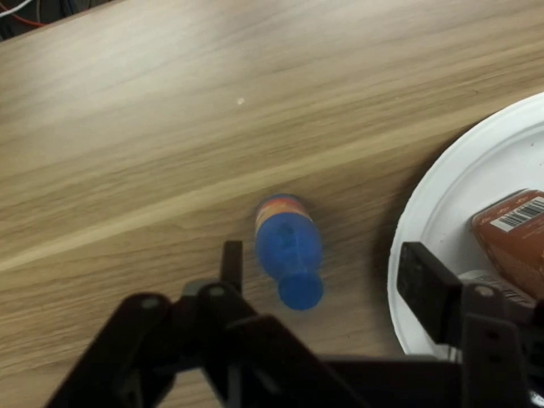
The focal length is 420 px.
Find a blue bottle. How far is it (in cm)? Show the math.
Location: (288, 248)
Endpoints: (256, 253), (321, 251)
Size in the image = √((321 − 256)² + (253 − 251)²) = 65 px
Actual size ≈ 3.0 cm
Distance = focal length × actual size ÷ size in the image = 420 × 3.0 ÷ 65 = 19.4 cm
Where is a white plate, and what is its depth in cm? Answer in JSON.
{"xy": [535, 148], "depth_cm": 24.7}
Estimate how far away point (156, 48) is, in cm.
24.1
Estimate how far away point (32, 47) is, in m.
0.243
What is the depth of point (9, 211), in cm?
26.6
